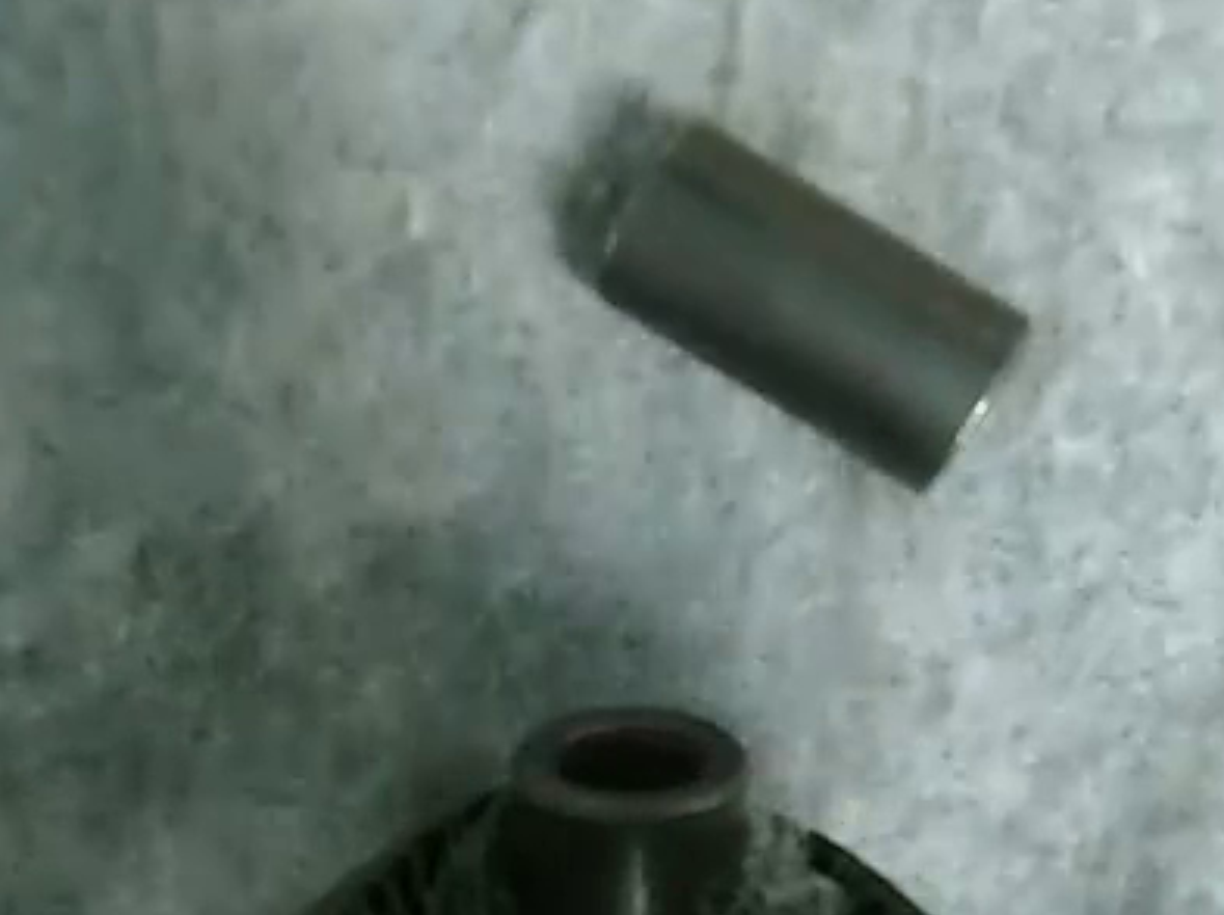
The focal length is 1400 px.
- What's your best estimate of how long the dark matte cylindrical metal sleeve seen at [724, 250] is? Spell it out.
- Three centimetres
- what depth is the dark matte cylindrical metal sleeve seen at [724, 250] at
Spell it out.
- Eleven centimetres
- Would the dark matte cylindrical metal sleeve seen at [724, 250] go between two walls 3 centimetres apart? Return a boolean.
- True
